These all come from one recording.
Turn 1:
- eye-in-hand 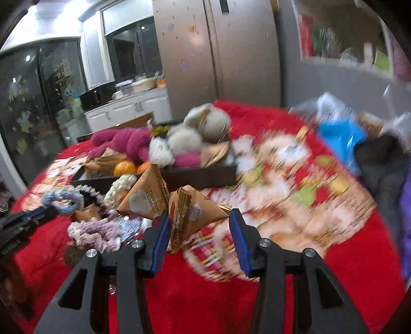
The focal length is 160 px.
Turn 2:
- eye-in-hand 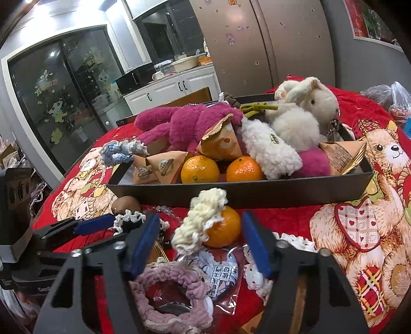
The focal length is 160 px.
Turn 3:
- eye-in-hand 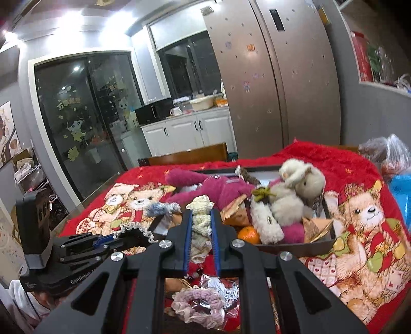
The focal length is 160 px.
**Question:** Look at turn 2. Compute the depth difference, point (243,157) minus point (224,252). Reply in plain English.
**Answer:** I'd say 24 millimetres.

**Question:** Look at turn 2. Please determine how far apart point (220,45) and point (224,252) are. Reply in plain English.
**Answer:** Around 1149 millimetres.

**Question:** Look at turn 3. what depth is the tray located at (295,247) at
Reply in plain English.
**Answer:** Approximately 166 millimetres.

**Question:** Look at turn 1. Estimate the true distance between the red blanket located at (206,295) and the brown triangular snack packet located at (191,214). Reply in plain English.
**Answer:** I'd say 83 millimetres.

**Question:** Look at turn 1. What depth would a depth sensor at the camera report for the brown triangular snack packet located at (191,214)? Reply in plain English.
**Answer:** Roughly 107 millimetres.

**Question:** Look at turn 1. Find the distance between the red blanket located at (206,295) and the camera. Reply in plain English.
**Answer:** It's roughly 111 millimetres from the lens.

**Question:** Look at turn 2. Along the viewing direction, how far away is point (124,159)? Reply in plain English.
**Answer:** Roughly 191 millimetres from the viewpoint.

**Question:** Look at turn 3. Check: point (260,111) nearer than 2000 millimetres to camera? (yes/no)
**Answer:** Yes

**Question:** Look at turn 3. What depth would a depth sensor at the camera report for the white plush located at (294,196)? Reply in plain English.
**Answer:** The white plush located at (294,196) sits about 205 millimetres away.

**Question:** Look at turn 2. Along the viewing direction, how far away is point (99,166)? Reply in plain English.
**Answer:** Close to 341 millimetres.

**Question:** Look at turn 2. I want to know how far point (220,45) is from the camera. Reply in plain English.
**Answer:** The camera is 805 millimetres from point (220,45).

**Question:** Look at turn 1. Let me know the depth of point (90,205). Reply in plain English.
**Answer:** I'd say 195 millimetres.

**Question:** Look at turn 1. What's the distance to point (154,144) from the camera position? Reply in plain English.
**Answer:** Roughly 235 millimetres.

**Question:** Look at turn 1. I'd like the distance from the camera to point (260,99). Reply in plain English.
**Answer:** 1068 millimetres or so.

